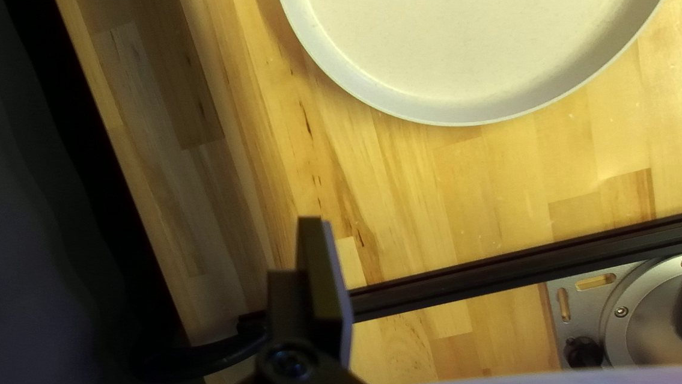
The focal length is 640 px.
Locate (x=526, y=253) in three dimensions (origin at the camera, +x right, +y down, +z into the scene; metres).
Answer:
(0.135, 0.047, 0.497)

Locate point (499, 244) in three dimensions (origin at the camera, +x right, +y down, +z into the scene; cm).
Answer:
(11.5, 4.0, 49.7)

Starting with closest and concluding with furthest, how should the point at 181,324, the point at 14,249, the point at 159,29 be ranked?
the point at 159,29, the point at 14,249, the point at 181,324

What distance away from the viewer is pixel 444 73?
45.5 cm

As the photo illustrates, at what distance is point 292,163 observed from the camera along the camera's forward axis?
0.472 meters

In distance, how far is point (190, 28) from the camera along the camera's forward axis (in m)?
0.440

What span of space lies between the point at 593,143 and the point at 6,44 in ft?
1.585

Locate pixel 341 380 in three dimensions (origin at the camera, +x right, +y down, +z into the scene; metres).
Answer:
(0.000, 0.029, 0.098)

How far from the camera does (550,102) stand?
0.453 meters

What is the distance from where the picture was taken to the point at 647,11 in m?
0.446

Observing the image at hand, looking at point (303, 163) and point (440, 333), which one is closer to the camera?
point (303, 163)

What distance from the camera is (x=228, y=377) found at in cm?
51.8

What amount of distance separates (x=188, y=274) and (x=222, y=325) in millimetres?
51

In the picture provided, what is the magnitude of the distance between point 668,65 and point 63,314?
49.2 cm

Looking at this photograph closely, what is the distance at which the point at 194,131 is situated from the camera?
1.514ft

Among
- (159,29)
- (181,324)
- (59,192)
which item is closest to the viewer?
(159,29)

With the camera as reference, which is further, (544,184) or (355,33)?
(544,184)

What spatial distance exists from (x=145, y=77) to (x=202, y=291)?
172mm

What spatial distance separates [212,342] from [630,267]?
1.050ft

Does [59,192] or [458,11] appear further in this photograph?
[59,192]

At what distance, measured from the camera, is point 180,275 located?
0.495m

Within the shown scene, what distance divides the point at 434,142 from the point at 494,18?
3.45 inches

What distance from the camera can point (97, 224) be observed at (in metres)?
0.622
